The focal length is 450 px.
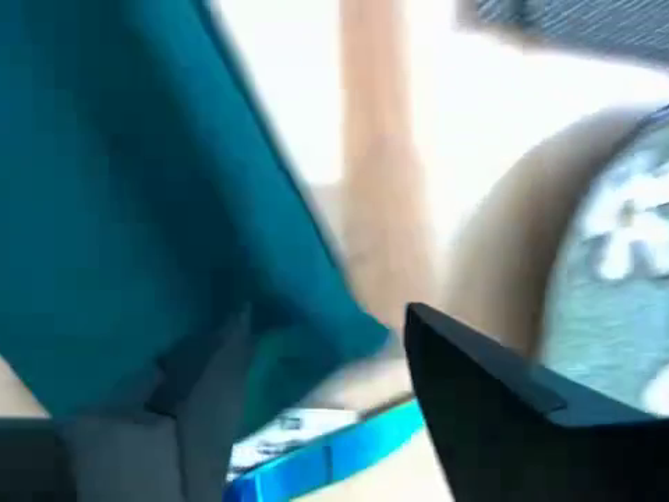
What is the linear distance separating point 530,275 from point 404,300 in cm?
6.4

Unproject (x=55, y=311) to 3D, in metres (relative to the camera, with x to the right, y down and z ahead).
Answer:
(-0.093, 0.020, 0.143)

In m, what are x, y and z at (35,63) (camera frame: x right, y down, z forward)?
(-0.095, -0.060, 0.136)

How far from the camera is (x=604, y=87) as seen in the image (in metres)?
0.22

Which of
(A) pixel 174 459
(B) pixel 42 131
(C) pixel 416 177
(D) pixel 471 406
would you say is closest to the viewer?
(A) pixel 174 459

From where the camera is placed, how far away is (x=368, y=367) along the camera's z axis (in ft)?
0.60

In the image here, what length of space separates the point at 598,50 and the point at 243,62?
16.6cm

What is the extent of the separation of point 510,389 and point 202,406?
0.04 meters

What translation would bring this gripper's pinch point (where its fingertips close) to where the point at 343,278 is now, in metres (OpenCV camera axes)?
(0.001, -0.008, 0.068)

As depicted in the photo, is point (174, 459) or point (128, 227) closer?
point (174, 459)

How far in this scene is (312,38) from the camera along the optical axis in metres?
0.17

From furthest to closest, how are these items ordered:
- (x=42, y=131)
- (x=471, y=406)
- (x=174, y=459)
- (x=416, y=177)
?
(x=416, y=177) > (x=42, y=131) > (x=471, y=406) > (x=174, y=459)

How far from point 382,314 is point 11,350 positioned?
5.30 inches

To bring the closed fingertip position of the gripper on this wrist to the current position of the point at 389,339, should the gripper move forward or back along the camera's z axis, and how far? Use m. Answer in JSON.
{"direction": "forward", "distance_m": 0.078}

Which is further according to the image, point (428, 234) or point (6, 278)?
point (428, 234)

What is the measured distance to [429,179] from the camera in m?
0.19

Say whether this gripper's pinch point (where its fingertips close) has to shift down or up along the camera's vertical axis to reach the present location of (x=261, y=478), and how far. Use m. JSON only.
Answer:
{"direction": "down", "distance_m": 0.067}

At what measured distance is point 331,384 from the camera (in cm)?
17.7

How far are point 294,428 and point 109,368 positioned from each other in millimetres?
72

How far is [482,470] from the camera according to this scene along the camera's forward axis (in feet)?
0.24

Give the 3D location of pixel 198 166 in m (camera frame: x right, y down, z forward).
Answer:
(-0.045, -0.028, 0.147)

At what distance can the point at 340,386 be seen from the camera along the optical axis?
180 millimetres

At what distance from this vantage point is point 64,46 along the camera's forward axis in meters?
0.14

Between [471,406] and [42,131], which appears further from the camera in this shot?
[42,131]

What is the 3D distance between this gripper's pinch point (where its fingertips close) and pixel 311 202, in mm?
76

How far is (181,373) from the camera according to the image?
6.8cm

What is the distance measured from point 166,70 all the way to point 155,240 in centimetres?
5.6
